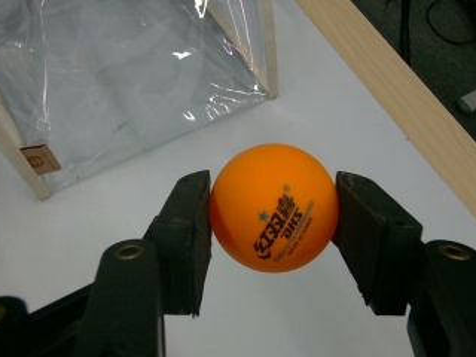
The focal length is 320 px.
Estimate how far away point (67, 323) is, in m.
0.06
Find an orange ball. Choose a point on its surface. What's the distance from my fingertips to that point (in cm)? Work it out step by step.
Where the fingertips would meet: pixel (272, 197), depth ≈ 11.2 cm
Orange ball: pixel (274, 203), depth ≈ 7.7 cm
Forward = object depth − fingertip depth = 7.7 − 11.2 = -3.5 cm
Right of the fingertips ≈ -0.2 cm
Down from the fingertips ≈ -0.1 cm
Total distance = √(forward² + right² + down²) = √((-3.5)² + (-0.2)² + (-0.1)²) = 3.5 cm
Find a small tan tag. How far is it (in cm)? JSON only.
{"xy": [37, 153], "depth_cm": 24.2}
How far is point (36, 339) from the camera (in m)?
0.06
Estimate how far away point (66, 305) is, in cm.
6.3
